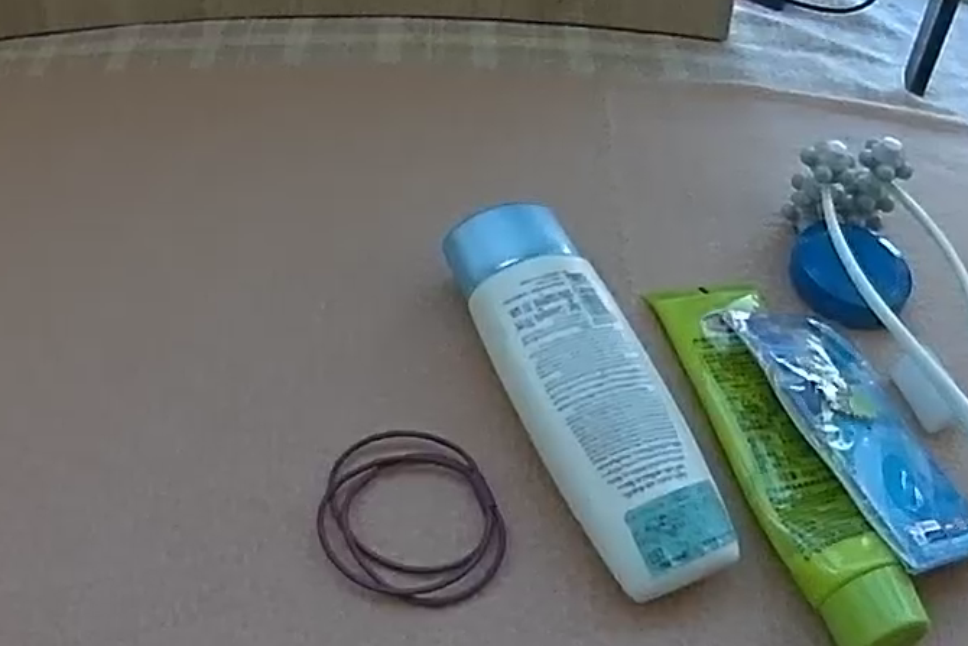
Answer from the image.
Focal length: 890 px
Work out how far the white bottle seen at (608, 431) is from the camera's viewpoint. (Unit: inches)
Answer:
~10.1 in
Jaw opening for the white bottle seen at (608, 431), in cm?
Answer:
~4.5 cm
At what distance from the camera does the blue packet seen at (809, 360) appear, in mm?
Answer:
~286 mm
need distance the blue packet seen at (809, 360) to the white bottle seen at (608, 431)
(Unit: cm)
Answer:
~8.2 cm
